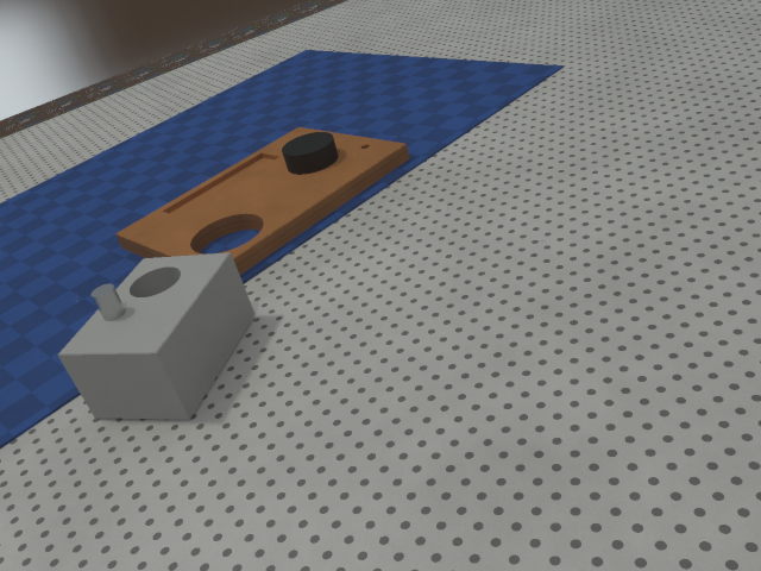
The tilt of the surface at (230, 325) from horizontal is 90 deg.
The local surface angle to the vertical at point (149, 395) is 0 deg.
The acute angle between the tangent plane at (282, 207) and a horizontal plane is 0 deg.
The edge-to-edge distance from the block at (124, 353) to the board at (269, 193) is 1 inch.
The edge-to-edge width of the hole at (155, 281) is 1 inch.
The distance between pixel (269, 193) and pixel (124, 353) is 7 inches.
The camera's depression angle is 32 deg.
